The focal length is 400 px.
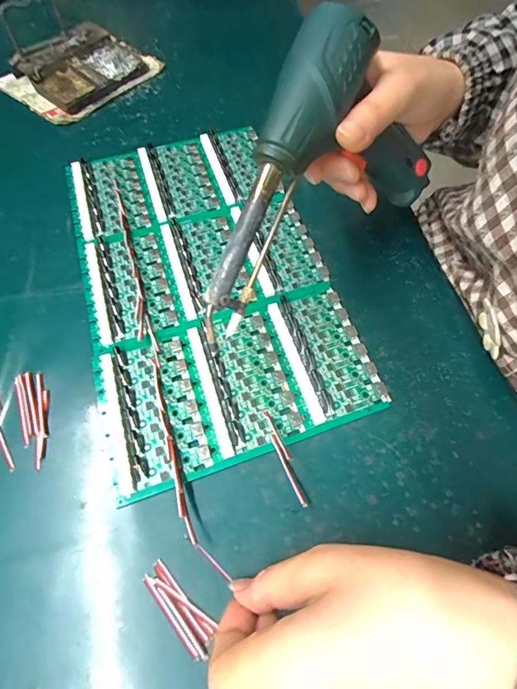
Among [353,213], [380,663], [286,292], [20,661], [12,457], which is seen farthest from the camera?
[353,213]

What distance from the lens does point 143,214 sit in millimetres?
357

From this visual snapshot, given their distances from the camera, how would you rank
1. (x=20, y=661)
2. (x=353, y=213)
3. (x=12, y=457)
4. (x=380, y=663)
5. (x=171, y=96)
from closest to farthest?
1. (x=380, y=663)
2. (x=20, y=661)
3. (x=12, y=457)
4. (x=353, y=213)
5. (x=171, y=96)

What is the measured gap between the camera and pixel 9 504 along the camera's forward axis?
25.7 centimetres

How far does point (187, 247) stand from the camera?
0.338m

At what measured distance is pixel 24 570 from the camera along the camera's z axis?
0.795 feet

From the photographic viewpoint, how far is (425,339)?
29.4cm

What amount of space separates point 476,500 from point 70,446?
0.855 feet

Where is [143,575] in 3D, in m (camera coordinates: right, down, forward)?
(-0.064, 0.129, 0.238)

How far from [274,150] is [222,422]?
17.0 cm

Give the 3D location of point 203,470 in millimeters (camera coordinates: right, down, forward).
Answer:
(-34, 79, 261)

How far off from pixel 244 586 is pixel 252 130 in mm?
393

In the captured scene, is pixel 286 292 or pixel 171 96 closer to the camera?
pixel 286 292

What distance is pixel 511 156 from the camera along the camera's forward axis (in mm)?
211

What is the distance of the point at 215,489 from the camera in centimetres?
25.7

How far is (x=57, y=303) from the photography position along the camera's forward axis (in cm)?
32.1

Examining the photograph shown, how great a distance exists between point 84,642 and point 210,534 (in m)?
0.080

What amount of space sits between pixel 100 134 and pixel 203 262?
207 millimetres

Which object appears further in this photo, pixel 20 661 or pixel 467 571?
pixel 20 661

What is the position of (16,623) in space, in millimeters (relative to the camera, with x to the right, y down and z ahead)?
(-130, 149, 232)

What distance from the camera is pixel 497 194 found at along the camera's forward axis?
0.727 feet

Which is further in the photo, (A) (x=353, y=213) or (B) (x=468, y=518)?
(A) (x=353, y=213)

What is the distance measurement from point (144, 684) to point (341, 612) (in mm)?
121
